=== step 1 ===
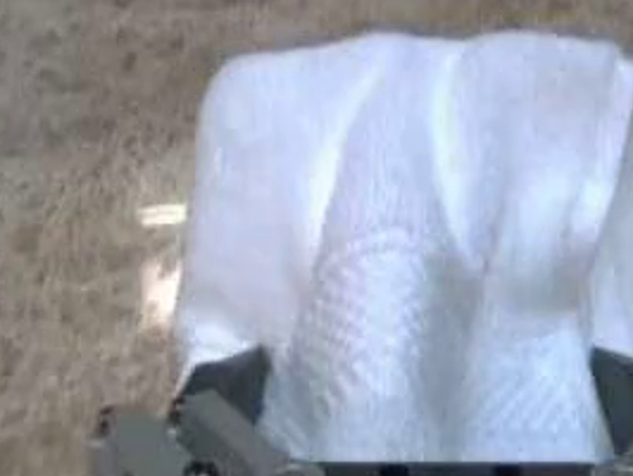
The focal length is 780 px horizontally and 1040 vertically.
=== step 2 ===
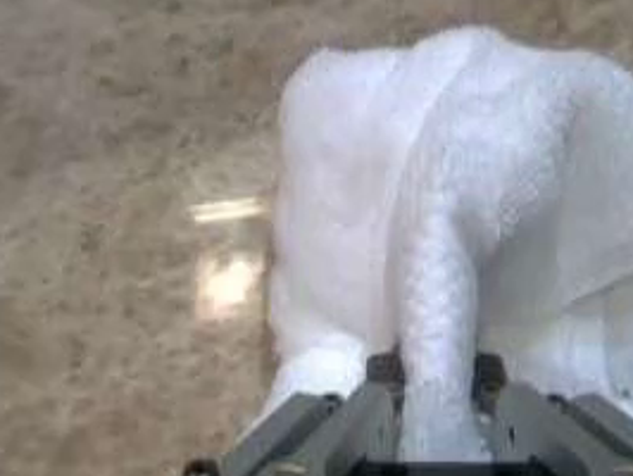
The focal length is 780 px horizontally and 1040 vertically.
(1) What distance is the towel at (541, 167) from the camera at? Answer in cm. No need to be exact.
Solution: 20
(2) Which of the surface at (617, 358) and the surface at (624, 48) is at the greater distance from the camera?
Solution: surface at (624, 48)
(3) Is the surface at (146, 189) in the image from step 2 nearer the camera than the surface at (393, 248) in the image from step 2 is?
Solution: No
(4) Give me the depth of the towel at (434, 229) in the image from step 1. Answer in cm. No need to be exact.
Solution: 20
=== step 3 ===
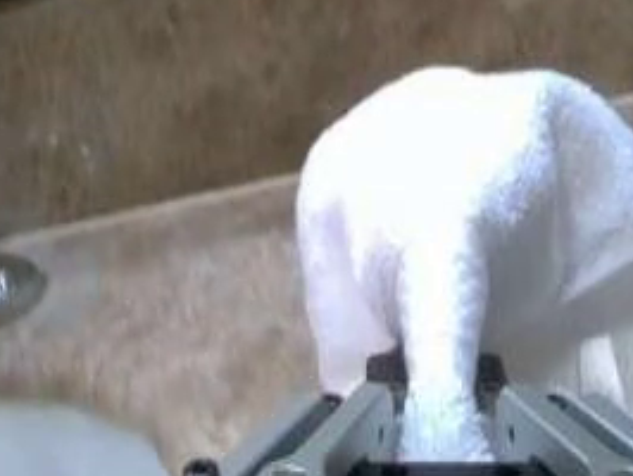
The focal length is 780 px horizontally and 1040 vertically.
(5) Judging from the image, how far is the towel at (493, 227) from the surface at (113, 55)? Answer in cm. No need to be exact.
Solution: 37
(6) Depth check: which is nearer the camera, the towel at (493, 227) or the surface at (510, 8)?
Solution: towel at (493, 227)
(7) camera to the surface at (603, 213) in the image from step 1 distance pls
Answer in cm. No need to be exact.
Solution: 20
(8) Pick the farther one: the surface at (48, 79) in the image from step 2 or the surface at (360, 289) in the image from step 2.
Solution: surface at (48, 79) in the image from step 2
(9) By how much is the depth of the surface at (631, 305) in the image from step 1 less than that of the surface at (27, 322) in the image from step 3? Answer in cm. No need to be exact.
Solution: 29
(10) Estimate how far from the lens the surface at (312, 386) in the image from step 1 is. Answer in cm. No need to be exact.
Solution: 19
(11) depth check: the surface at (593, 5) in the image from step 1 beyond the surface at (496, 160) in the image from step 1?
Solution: Yes
